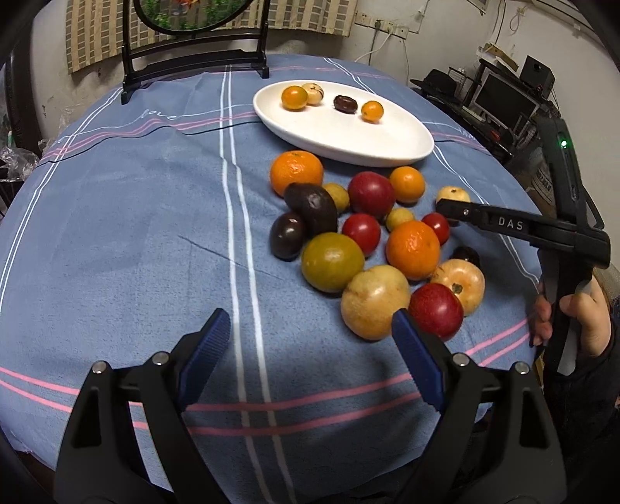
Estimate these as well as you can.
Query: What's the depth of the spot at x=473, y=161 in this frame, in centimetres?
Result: About 32.9 centimetres.
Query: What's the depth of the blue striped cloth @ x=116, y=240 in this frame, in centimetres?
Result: About 15.0 centimetres.
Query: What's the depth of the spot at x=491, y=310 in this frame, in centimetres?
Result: About 15.8 centimetres.
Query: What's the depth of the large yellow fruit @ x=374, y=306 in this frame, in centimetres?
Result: About 12.0 centimetres.
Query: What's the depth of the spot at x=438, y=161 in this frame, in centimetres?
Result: About 30.6 centimetres.
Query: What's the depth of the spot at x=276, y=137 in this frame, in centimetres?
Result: About 26.4 centimetres.
